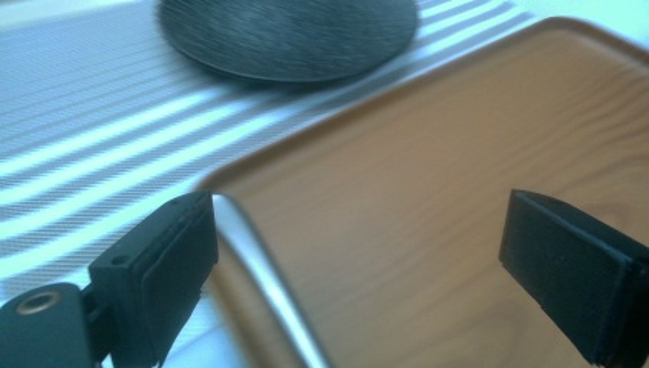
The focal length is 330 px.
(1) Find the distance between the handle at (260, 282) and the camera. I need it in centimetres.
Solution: 15.5 cm
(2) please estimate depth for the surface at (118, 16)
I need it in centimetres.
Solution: 28.2 cm
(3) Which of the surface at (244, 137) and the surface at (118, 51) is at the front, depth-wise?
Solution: The surface at (244, 137)
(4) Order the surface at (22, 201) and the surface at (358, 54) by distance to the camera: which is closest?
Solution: The surface at (22, 201)
